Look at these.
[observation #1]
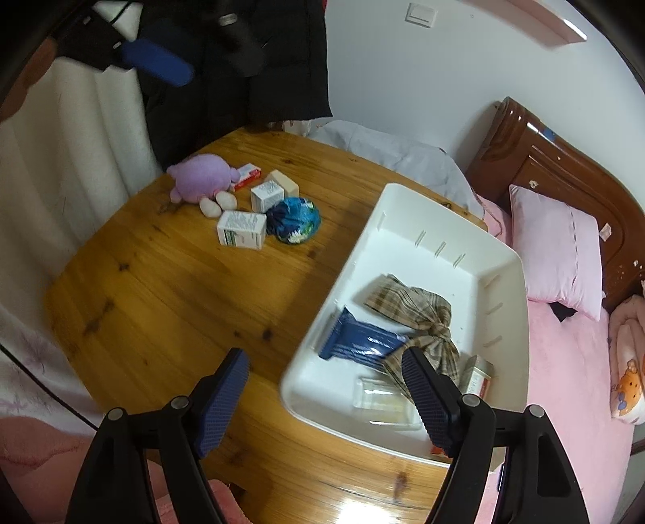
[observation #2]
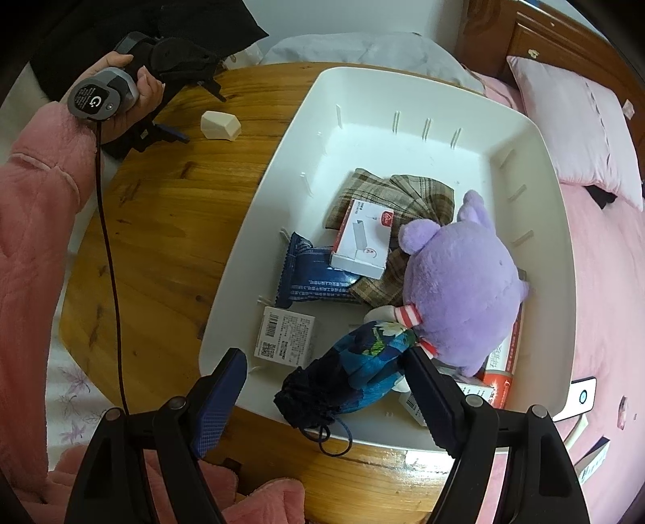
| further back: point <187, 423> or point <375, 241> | point <375, 241> |
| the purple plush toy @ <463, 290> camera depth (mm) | 125 |
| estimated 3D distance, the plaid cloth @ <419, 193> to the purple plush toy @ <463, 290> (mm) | 120 |
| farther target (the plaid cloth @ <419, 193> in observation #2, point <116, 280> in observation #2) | point <116, 280> in observation #2 |
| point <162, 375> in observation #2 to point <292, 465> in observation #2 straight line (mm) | 155 |
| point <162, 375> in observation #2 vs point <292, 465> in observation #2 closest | point <292, 465> in observation #2 |
